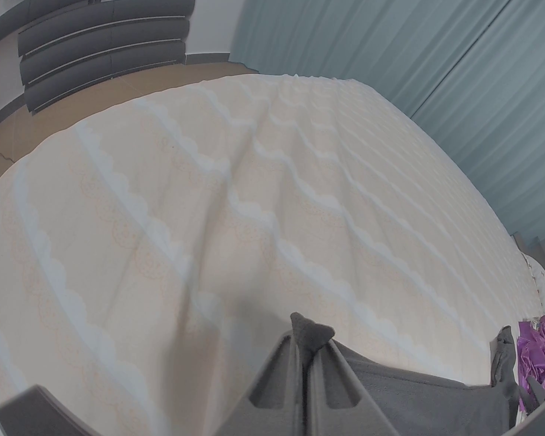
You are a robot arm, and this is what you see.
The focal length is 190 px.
Prompt: Estimate the distance from the camera to the surface at (464, 265). Measure in centimetres. Format: JSON
Response: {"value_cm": 23.3}

Prompt: Say the depth of the surface at (440, 221). Measure in centimetres. Format: JSON
Response: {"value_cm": 27.5}

Prompt: Which one is closer to the lens, the surface at (441, 78) or the surface at (301, 276), in this image? Format: JSON
Response: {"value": "surface at (301, 276)"}

